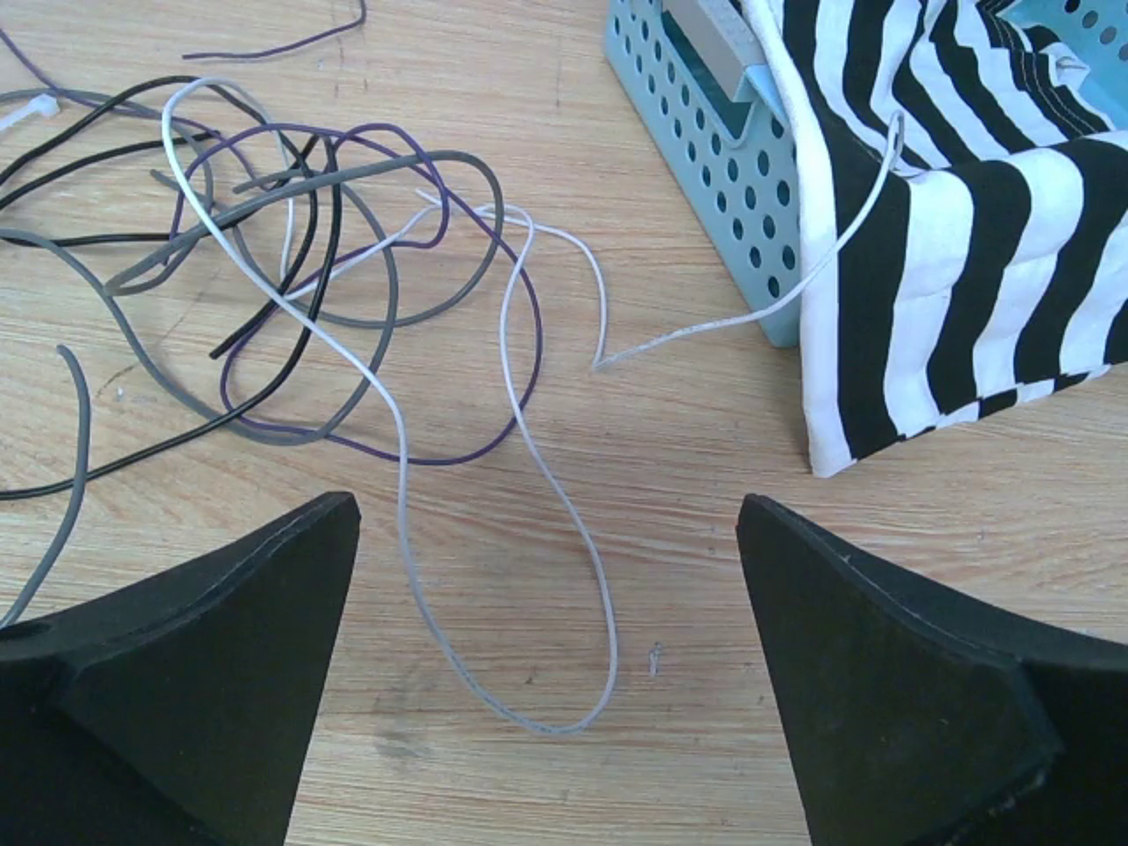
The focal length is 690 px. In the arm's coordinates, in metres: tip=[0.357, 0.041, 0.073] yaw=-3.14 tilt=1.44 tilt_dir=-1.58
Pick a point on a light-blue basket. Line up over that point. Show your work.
Light-blue basket: pixel (727, 145)
Spot straight below the gripper: (513, 595)
Gap right in the image ≈ 0.073 m
Gap up in the image ≈ 0.153 m
Image right, in the arm's axes = (cos(yaw), sin(yaw)) = (cos(-3.14), sin(-3.14)) = (-1.000, -0.002)
Image up, in the arm's axes = (-sin(yaw), cos(yaw)) = (0.002, -1.000)
Move = gap right * image right + gap up * image up = 0.073 * (-1.000, -0.002) + 0.153 * (0.002, -1.000) = (-0.073, -0.153) m
New position = tip + move = (0.357, 0.041) + (-0.073, -0.153) = (0.284, -0.112) m
Distance to move = sqrt((-0.073)^2 + (-0.153)^2) = 0.170 m
Lined up already (within 0.02 m)? 0.170 >= 0.02, so no
